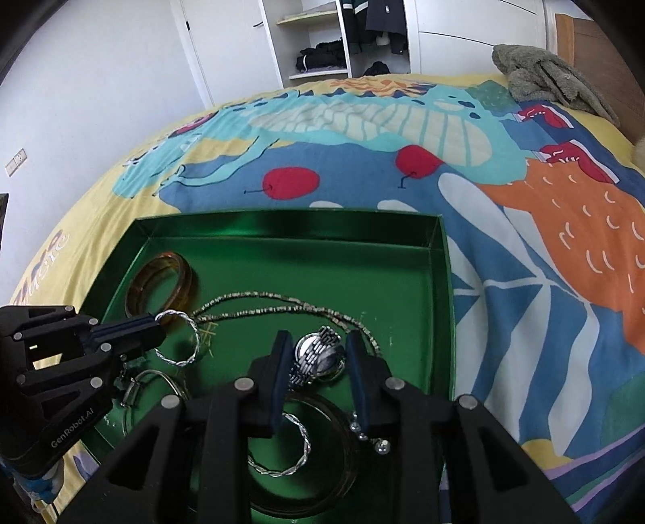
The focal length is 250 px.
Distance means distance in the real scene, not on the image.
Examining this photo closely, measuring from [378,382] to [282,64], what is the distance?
1539mm

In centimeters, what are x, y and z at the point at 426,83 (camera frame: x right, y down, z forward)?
(31.7, -55.3, 52.0)

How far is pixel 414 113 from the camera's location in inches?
12.87

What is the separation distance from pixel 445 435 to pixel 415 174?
0.687 feet

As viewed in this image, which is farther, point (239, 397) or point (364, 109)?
point (364, 109)

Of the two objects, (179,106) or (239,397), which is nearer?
(239,397)

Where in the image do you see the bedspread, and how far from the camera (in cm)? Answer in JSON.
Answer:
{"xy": [523, 225], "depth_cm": 15.2}

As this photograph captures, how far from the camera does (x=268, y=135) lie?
13.69 inches

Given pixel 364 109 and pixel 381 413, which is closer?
pixel 381 413

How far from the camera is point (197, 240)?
215mm

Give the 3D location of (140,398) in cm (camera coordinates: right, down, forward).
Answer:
(-13.4, 9.5, 13.1)

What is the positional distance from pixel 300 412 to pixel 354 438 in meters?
0.034

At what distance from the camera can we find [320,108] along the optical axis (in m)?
0.398

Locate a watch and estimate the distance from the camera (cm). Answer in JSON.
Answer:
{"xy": [318, 356], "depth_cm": 11.8}

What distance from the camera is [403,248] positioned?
0.169 metres

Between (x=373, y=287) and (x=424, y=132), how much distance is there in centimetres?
25.5

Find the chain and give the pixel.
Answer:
(281, 308)

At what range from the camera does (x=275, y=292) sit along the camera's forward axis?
0.550ft

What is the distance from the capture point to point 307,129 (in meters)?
0.330

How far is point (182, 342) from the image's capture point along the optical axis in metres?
0.155
